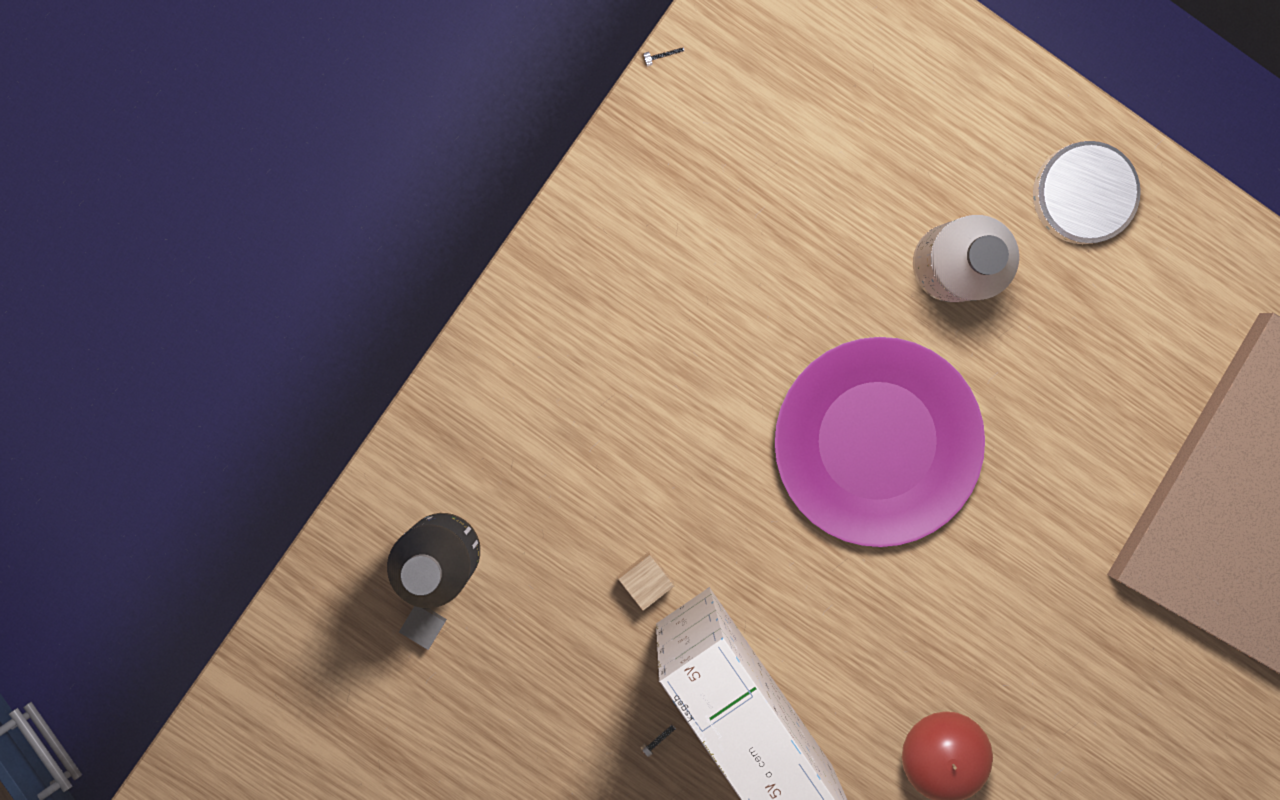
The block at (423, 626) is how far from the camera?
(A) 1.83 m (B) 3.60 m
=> A
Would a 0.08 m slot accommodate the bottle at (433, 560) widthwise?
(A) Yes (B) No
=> A
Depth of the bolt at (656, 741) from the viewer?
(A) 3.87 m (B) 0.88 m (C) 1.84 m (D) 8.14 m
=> C
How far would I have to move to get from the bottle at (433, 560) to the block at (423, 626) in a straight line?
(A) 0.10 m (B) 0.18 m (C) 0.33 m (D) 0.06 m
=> B
